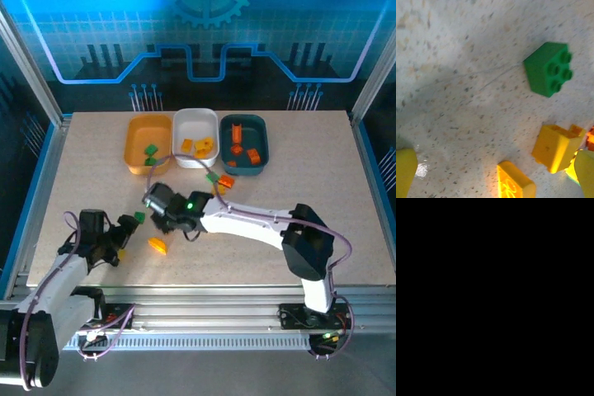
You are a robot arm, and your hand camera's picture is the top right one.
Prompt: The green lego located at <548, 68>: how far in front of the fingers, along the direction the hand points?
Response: 4.5 centimetres

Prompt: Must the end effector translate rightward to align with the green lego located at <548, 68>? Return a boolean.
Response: True

